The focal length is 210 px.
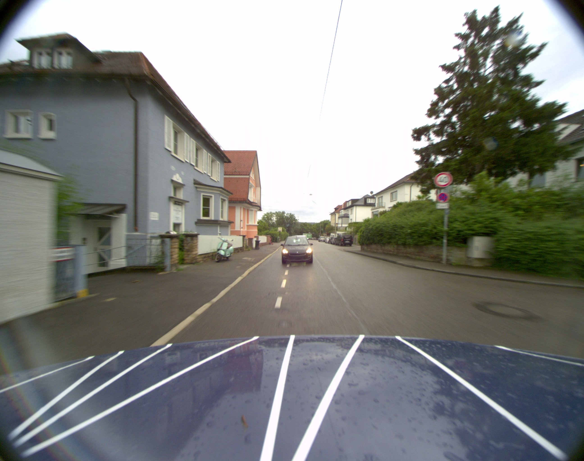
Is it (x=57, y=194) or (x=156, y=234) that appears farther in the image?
(x=156, y=234)

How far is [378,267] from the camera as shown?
984 cm

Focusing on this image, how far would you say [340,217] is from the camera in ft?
233

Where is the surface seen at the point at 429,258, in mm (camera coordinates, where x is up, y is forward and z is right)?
(-1167, 9475, 6295)

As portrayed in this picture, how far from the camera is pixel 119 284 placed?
596cm

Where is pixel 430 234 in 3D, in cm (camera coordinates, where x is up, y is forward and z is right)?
(-7, 907, 609)

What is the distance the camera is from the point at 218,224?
547 inches

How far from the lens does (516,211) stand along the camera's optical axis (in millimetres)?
8008

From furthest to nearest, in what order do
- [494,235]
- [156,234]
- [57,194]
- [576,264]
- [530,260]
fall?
[156,234] → [494,235] → [530,260] → [576,264] → [57,194]

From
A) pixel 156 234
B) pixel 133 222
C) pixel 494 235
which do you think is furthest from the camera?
pixel 156 234

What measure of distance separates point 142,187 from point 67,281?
5675 mm

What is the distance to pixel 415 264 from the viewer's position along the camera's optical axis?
9.62 metres

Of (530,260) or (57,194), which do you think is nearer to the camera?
(57,194)

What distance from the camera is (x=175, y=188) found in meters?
10.6

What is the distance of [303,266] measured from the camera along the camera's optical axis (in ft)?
35.2

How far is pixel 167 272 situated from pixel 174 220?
4395mm

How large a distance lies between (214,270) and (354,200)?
210ft

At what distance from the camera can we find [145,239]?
28.1 ft

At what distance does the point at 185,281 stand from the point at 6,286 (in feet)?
12.5

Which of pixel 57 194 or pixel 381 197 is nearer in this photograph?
pixel 57 194

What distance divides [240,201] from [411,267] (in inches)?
732

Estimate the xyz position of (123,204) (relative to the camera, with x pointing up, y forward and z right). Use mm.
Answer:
(1206, 8580, -7109)

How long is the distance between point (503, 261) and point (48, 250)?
12.0 meters
